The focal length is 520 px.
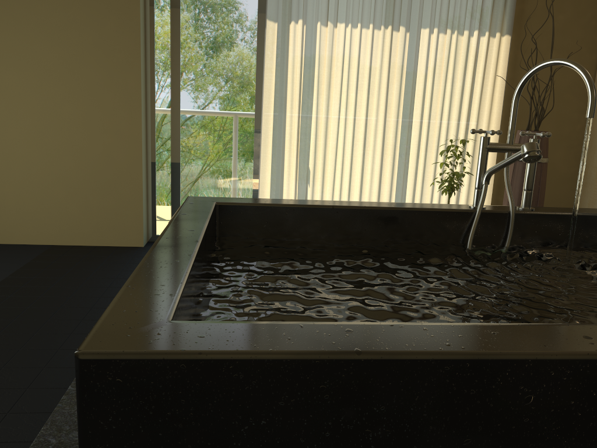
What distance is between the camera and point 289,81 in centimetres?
360

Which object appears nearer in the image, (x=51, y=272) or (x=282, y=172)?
(x=51, y=272)

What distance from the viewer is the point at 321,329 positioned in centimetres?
67

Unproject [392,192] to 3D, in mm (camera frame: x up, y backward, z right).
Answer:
(177, -3818, 695)

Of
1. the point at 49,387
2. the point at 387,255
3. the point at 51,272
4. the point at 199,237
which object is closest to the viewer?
the point at 199,237

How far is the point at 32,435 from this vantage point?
5.28ft

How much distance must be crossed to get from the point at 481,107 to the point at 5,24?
3.31 m

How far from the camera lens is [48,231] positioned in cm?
370

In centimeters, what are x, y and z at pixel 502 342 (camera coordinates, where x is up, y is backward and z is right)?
(-16, -66, 26)

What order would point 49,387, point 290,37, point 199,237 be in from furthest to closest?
point 290,37, point 49,387, point 199,237

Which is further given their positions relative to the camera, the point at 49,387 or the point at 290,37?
the point at 290,37

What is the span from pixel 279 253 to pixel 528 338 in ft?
2.78

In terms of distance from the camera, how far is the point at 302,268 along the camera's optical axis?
132 cm

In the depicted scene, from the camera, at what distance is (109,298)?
9.04 ft

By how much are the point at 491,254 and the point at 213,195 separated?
2.69 metres

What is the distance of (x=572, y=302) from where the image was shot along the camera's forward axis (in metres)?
1.16

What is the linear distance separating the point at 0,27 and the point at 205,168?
5.30ft

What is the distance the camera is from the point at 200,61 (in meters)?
3.72

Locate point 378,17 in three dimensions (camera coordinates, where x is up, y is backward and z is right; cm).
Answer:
(137, -356, 55)

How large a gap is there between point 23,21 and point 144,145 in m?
1.10

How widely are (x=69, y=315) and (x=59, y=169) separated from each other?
4.86ft

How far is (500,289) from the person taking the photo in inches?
48.2

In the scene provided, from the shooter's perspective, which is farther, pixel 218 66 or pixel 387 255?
pixel 218 66
